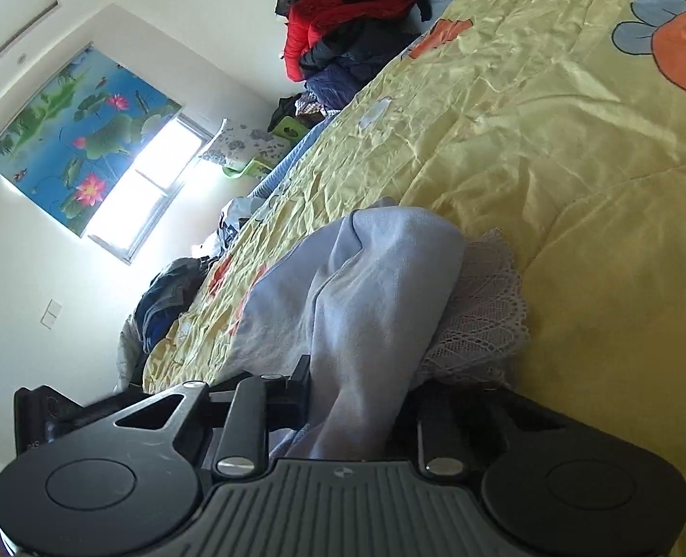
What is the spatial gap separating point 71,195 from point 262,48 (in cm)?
167.3

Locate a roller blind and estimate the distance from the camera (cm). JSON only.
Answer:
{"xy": [79, 132], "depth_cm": 185.1}

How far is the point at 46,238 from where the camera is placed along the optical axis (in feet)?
5.614

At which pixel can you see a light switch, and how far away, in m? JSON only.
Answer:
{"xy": [54, 310], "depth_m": 1.711}

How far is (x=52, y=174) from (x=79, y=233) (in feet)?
1.637

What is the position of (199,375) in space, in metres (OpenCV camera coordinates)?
(-0.183, 0.124, 0.418)

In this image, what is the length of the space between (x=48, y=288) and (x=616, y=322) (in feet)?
8.343

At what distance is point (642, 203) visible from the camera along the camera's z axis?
86 mm

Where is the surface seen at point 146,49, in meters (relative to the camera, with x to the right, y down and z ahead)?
(-1.590, -1.860, 2.127)

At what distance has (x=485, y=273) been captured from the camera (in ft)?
0.353

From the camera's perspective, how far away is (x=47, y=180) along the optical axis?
5.647 ft

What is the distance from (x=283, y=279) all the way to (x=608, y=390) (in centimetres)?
20.1

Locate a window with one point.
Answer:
[150,189]

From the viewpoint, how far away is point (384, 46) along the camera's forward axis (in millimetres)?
1171

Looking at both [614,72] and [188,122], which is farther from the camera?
[188,122]

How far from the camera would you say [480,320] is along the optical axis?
95mm

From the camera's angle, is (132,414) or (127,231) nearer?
(132,414)

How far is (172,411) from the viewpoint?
3.04 inches

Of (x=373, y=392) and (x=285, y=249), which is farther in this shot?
(x=285, y=249)

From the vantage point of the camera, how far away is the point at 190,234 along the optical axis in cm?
227.2
